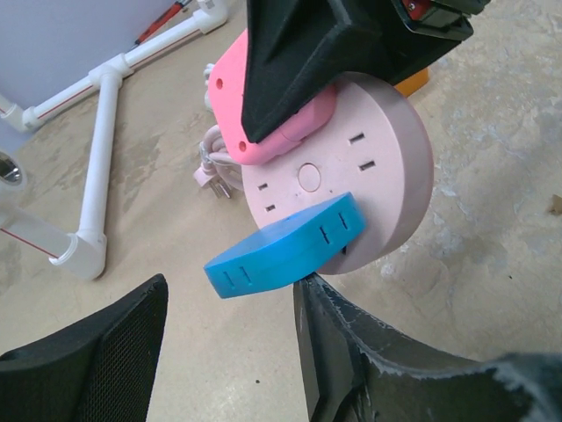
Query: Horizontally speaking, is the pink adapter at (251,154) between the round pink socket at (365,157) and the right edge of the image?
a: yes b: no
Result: b: no
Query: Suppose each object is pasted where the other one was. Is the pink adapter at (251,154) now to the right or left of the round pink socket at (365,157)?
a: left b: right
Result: b: right
